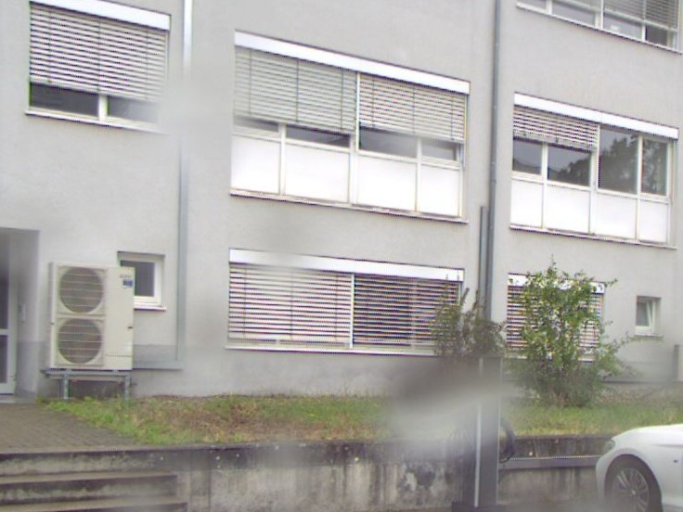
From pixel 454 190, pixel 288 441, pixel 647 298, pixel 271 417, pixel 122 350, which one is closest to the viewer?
pixel 288 441

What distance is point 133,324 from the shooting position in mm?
12874

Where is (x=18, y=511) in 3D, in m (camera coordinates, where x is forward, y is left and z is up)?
(6.30, 2.26, -1.71)

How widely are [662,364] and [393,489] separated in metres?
11.2

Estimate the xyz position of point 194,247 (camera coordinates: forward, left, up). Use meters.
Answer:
(13.40, 2.12, 0.10)

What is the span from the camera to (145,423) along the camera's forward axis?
841cm

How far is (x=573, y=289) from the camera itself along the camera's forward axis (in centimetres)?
1375

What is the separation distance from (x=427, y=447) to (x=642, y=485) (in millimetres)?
2012

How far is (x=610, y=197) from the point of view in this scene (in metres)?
17.7

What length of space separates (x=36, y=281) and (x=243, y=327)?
3008 mm

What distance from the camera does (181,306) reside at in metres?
13.2

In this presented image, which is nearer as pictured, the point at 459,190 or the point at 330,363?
the point at 330,363

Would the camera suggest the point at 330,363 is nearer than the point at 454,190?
Yes

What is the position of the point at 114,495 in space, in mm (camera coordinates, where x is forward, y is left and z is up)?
(6852, 1727, -1753)

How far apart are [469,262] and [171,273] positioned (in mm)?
5288

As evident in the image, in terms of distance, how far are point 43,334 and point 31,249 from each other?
1.22 meters

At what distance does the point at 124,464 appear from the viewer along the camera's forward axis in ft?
23.7

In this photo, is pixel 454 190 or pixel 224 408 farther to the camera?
pixel 454 190

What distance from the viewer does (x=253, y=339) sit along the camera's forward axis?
548 inches

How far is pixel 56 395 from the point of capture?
1132cm

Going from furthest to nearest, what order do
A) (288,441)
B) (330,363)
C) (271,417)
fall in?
(330,363) > (271,417) > (288,441)

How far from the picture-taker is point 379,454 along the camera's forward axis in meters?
8.32

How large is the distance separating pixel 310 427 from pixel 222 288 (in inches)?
203
